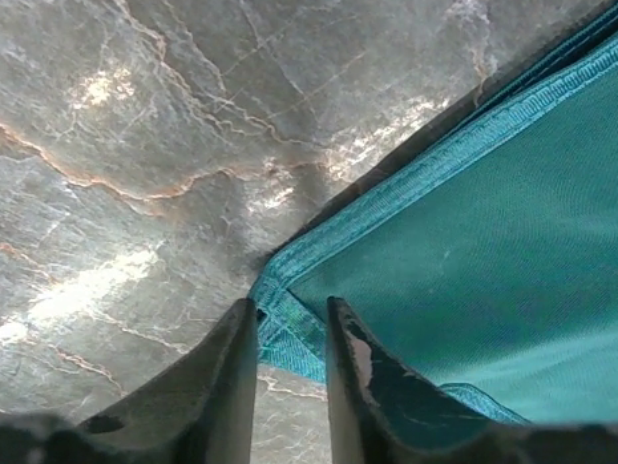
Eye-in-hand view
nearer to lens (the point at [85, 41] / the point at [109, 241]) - the point at [85, 41]
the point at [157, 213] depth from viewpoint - 5.2 inches
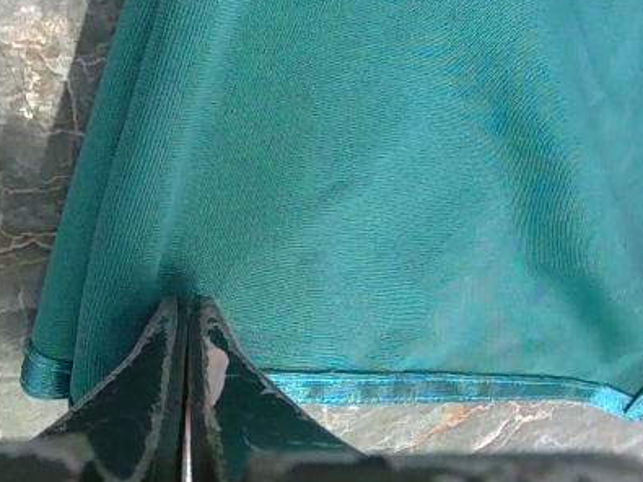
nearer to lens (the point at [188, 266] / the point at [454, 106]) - the point at [188, 266]
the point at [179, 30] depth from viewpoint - 4.6 inches
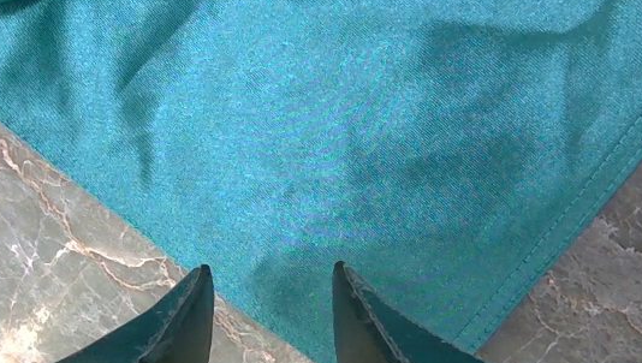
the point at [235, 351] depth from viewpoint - 7.1 inches
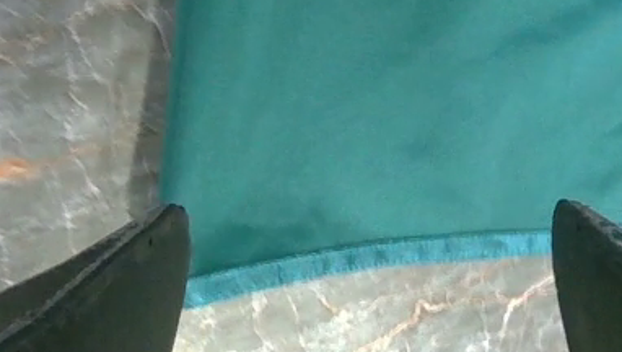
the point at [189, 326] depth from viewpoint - 9.6 inches
